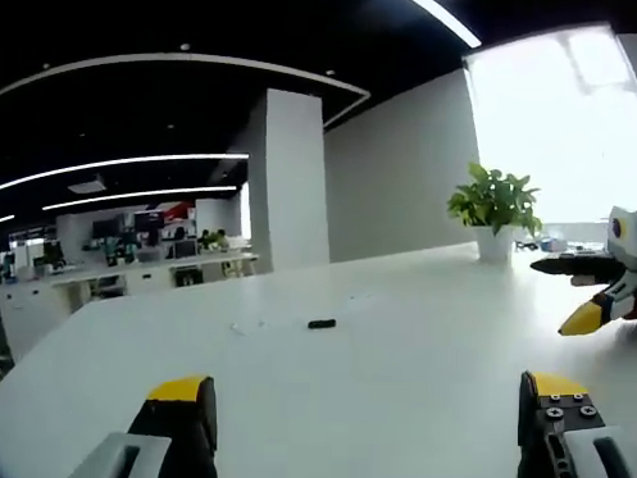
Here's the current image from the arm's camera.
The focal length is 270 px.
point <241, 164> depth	4.84 m
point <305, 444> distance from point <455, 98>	2.89 m
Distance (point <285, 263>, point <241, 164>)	2.87 m
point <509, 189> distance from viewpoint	0.78 m
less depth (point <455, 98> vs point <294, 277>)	point <294, 277>
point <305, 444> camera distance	0.15 m
